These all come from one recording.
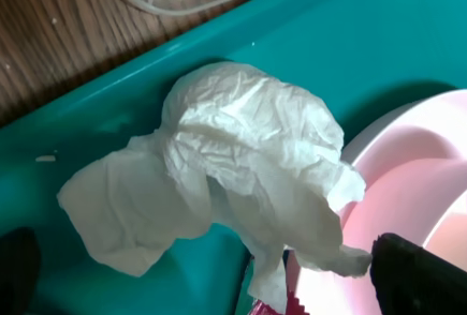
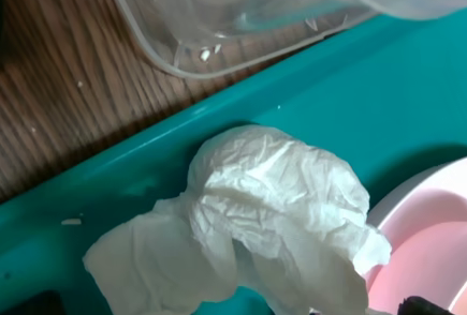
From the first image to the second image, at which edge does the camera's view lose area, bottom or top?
Bottom
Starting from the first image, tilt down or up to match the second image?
Up
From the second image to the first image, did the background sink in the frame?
No
